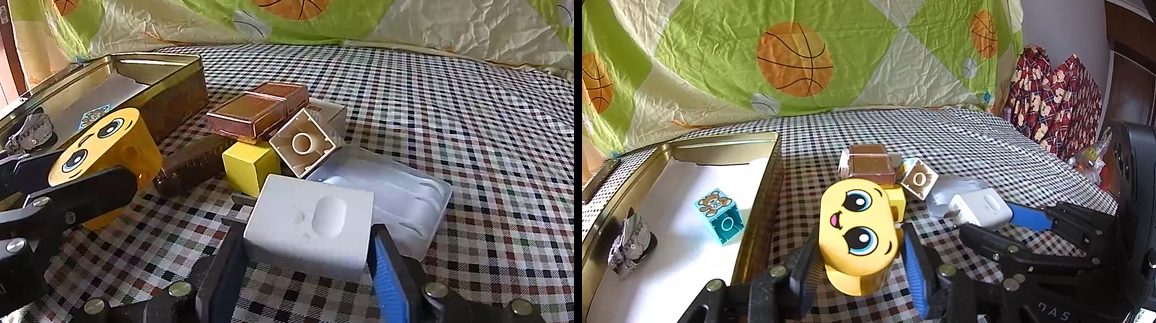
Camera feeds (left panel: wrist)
Q1. How much jaw opening does the white case at 310,225 require?
(A) 13.9 in
(B) 7.0 in
(C) 1.8 in
(D) 3.6 in
A1. (C) 1.8 in

Q2. which is deeper the white case at 310,225 or the checkered cloth at 522,184
(A) the white case
(B) the checkered cloth
A2. (B) the checkered cloth

